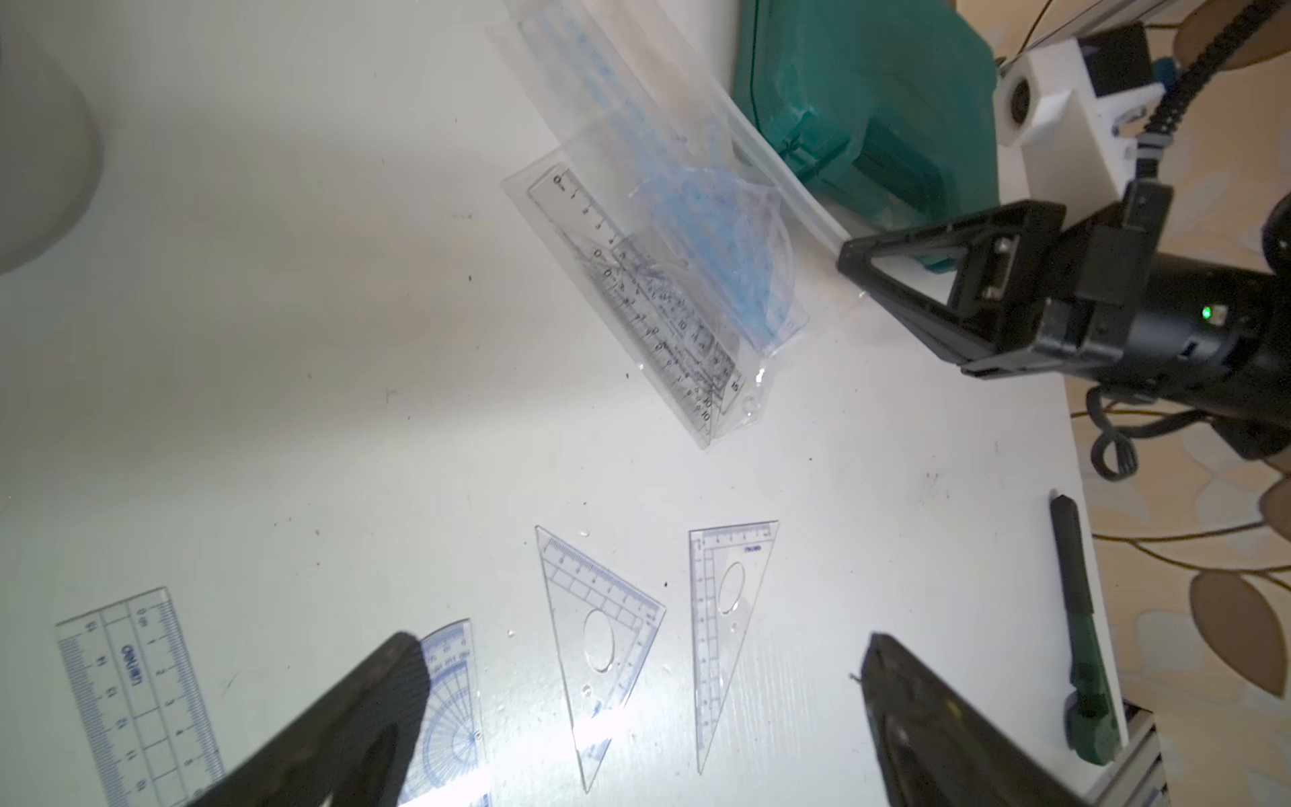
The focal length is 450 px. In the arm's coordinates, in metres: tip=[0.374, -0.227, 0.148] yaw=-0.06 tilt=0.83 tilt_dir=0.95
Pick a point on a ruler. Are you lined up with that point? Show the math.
Ruler: pixel (123, 648)
Spot straight below the gripper: (498, 574)
Offset right in the picture: about -0.120 m
Offset up in the picture: about -0.013 m
Picture right, in the arm's axes = (cos(yaw), sin(yaw)) = (cos(-0.06), sin(-0.06)) = (0.998, -0.060)
Picture up, in the arm's axes = (-sin(yaw), cos(yaw)) = (0.060, 0.998)
Move = offset right * picture right + offset up * picture up = -0.120 * (0.998, -0.060) + (-0.013) * (0.060, 0.998) = (-0.121, -0.006) m
Target = tip + move = (0.374, -0.227) + (-0.121, -0.006) = (0.253, -0.233) m
Length of the move = sqrt((-0.121)^2 + (-0.006)^2) = 0.121 m
Lined up (within 0.02 m)? 0.121 >= 0.02, so no
